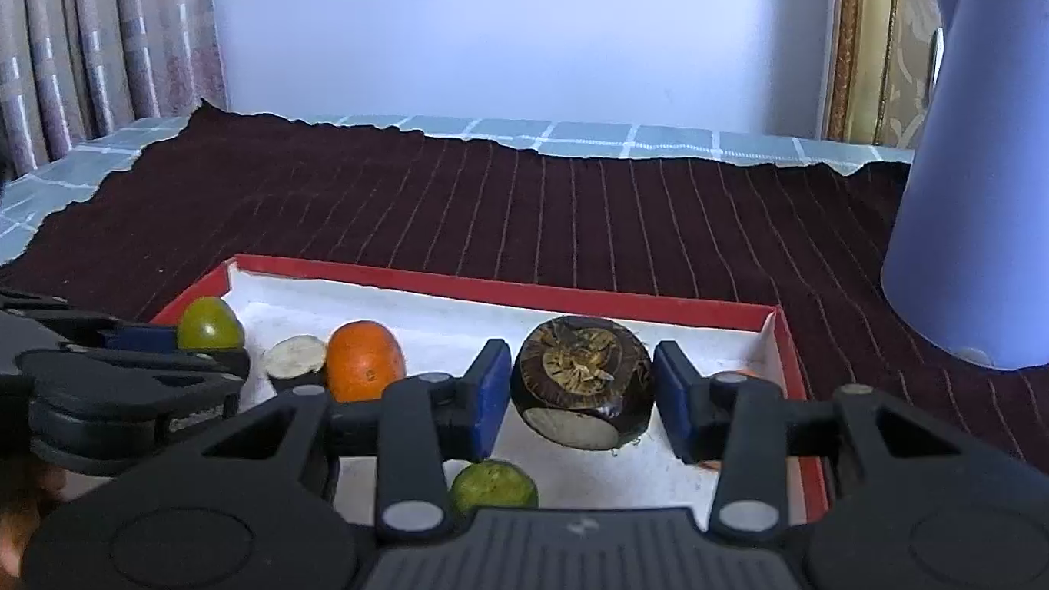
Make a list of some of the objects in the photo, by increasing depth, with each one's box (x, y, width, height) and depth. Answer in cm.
- orange fruit: [326, 320, 81, 82]; 22.5 cm
- white tray with red rim: [153, 255, 673, 272]; 29.0 cm

